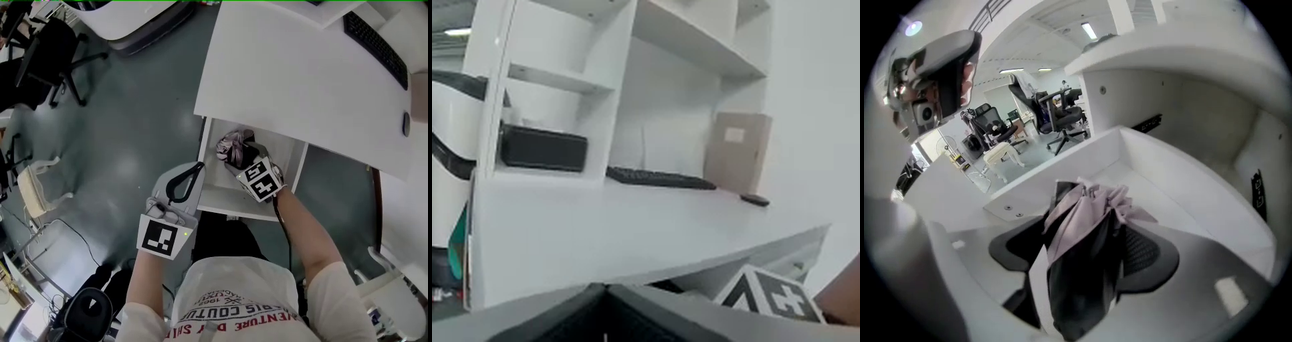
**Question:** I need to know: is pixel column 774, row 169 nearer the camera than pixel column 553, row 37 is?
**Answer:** Yes

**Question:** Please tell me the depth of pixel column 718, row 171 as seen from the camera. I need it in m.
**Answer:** 1.077

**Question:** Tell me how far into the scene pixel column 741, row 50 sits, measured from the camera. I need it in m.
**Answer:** 1.079

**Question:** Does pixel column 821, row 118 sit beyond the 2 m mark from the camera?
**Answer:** No

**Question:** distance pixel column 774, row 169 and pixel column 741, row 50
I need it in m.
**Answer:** 0.556

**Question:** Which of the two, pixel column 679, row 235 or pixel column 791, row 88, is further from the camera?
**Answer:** pixel column 791, row 88

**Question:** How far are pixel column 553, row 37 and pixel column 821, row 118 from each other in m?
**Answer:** 1.299

